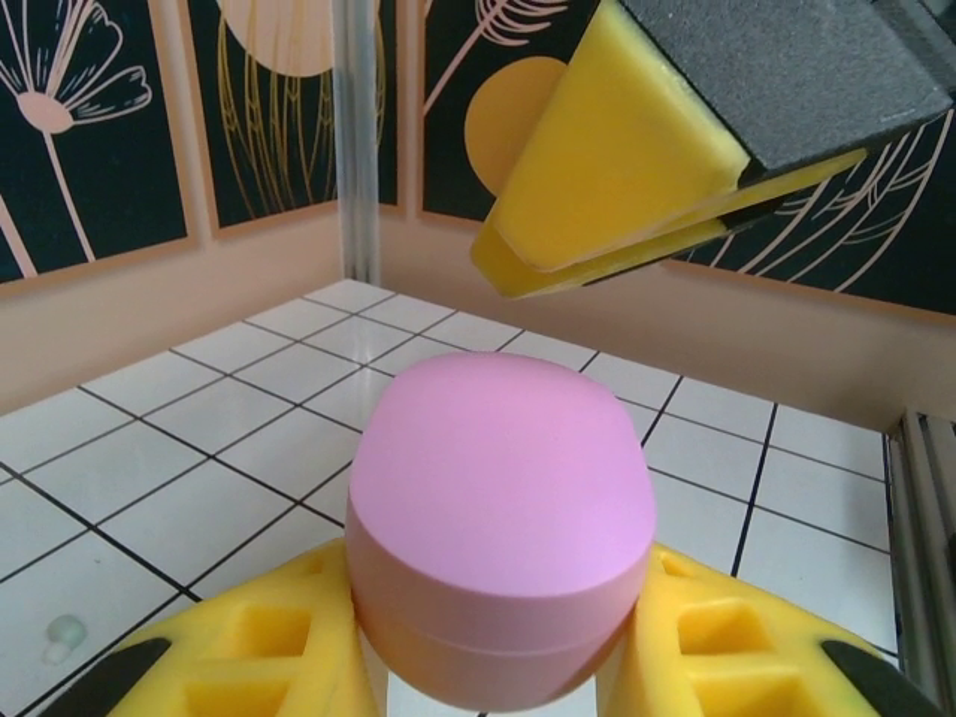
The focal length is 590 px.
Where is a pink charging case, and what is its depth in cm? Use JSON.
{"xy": [499, 523], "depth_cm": 6.5}
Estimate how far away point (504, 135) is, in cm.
72.9
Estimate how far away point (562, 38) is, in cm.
66.4
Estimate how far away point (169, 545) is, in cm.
40.4
